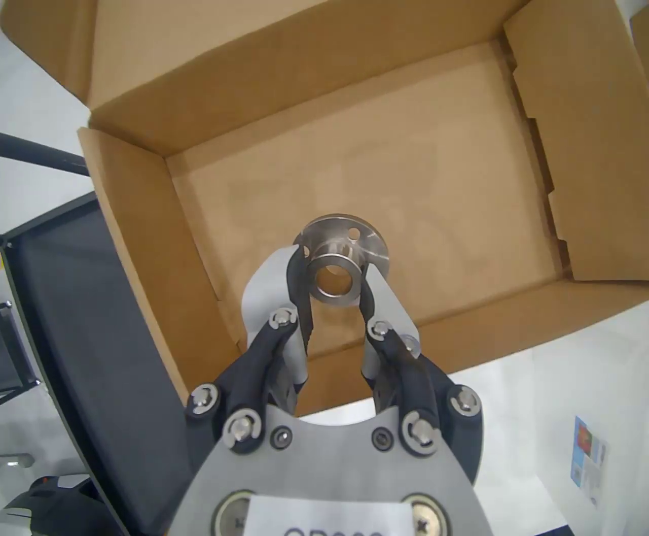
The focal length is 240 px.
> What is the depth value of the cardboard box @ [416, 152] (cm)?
Approx. 19.0 centimetres
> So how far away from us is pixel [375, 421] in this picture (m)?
Approx. 0.065 metres
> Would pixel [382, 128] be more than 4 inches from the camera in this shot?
Yes
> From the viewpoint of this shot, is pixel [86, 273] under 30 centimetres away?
No
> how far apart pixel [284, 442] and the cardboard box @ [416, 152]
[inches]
Approx. 8.1 inches
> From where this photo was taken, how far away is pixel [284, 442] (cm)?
Approx. 6.2 centimetres
